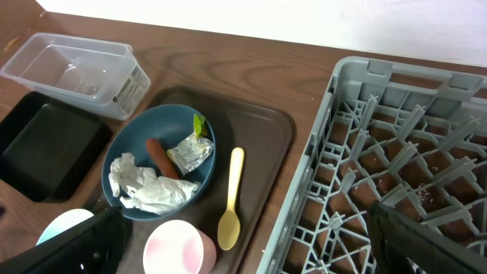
What left-right and up-down translation of the end effector aligns it with the pink cup, leaving depth alone? Measure in centimeters. Count right and down as positive.
(-7.4, 17.5)
